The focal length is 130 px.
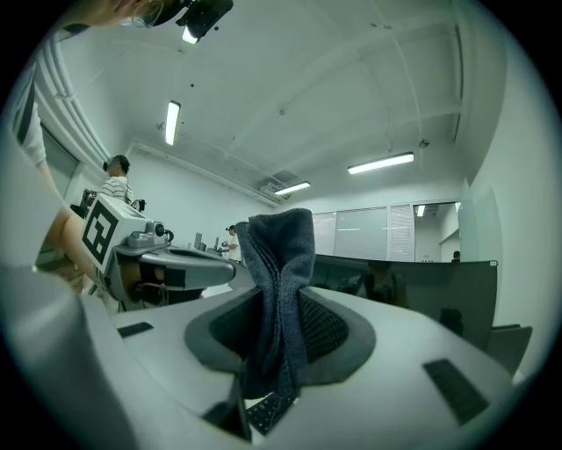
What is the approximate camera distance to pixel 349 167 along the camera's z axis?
2.23m

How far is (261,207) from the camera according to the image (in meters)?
4.68

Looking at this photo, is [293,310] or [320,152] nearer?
[293,310]

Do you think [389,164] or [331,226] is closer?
[389,164]

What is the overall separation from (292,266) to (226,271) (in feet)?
0.28

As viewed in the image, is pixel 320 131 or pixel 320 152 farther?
pixel 320 152

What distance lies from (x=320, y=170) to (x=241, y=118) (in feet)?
8.38

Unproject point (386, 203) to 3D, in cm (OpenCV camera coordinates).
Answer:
(220.7, -40.2, 228.7)

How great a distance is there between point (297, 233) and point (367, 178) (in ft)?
11.37

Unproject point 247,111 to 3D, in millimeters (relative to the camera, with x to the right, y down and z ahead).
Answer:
(-606, -2093, 2018)

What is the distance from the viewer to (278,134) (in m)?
2.59

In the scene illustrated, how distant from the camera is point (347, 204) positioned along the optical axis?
9.761 feet

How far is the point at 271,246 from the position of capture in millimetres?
107

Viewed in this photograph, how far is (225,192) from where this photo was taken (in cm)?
383.4

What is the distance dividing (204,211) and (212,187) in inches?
29.39

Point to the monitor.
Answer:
(421, 291)

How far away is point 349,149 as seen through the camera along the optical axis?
2651 millimetres

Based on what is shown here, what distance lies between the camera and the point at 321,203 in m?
3.54

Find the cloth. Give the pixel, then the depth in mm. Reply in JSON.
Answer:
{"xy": [281, 291], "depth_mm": 94}
